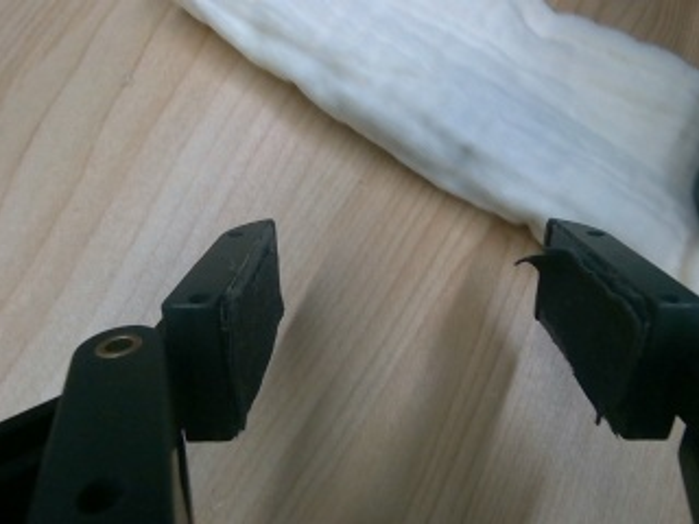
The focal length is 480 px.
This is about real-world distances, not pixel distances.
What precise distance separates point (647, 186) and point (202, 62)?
0.125 metres

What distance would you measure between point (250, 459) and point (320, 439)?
0.052 ft

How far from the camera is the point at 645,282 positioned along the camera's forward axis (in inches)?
2.73

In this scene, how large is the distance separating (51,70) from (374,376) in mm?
125

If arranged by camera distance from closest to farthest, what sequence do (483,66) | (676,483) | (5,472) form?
1. (5,472)
2. (676,483)
3. (483,66)

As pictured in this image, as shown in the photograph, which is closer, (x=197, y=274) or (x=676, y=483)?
(x=197, y=274)

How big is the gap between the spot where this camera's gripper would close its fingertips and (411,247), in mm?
12

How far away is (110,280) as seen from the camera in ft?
0.390

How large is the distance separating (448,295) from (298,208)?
0.045 metres

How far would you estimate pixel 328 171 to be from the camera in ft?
0.423

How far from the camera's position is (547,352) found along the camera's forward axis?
0.113m

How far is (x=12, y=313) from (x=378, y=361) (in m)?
0.088

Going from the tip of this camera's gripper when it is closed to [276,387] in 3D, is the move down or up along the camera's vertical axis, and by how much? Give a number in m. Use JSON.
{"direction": "down", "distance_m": 0.027}

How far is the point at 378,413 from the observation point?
10.9 centimetres

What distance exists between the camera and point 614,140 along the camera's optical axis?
124 millimetres

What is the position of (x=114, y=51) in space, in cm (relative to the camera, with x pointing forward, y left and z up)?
(14.2, 6.8, 6.2)

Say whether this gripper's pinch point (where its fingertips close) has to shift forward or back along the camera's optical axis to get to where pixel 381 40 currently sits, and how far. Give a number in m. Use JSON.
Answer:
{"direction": "forward", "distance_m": 0.018}

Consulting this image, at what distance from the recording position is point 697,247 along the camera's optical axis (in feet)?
0.339

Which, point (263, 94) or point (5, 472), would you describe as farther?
point (263, 94)

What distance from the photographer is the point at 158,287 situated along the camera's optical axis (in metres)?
0.118

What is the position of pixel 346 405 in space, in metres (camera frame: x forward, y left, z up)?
(0.109, 0.001, -0.033)

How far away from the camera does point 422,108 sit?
121mm

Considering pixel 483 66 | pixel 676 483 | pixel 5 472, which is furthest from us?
pixel 483 66

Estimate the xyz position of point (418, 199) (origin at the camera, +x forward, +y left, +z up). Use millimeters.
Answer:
(126, -19, 17)

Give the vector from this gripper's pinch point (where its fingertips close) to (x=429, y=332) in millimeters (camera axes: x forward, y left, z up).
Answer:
(4, -3, -15)

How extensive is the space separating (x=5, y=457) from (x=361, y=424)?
66 mm

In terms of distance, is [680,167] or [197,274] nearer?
[197,274]
